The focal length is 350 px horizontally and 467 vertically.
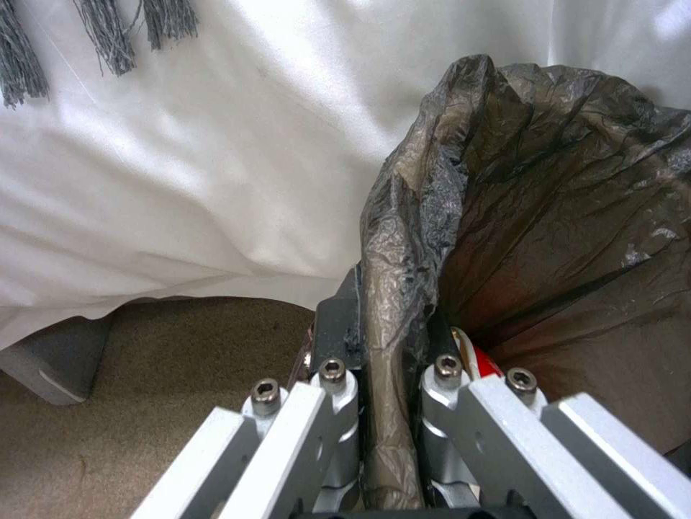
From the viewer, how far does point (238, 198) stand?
24.3 cm

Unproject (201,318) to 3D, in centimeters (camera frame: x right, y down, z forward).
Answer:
(-25.2, 7.4, 61.9)

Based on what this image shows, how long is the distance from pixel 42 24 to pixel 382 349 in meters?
0.215

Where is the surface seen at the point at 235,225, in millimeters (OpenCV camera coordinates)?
(-80, -20, 257)

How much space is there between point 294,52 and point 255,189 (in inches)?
3.14

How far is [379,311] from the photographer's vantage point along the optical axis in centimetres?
10.4

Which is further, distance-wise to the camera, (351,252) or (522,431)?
(351,252)

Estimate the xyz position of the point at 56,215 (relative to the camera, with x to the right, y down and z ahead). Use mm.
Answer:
(-214, -26, 256)

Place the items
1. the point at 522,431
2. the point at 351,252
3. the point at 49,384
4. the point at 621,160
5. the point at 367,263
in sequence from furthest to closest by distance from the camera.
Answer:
the point at 49,384, the point at 351,252, the point at 621,160, the point at 367,263, the point at 522,431

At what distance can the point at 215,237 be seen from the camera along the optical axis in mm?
268

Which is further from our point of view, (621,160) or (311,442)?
(621,160)

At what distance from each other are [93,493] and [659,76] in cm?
69.2

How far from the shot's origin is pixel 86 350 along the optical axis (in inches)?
22.34

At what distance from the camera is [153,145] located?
221 millimetres

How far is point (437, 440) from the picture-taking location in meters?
0.096

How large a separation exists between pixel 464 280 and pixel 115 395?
1.945ft

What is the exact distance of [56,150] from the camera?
22.0cm

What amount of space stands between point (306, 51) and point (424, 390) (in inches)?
5.67

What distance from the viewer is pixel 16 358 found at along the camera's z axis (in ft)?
1.538

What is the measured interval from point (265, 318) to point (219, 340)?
82 mm

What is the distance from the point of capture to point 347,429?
9.5cm

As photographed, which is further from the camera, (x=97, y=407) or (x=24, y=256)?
(x=97, y=407)

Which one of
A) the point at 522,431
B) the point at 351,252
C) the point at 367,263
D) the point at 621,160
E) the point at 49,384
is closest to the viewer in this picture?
the point at 522,431
